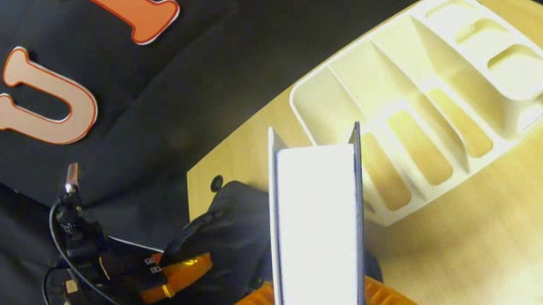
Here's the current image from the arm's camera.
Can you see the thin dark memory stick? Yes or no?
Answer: no
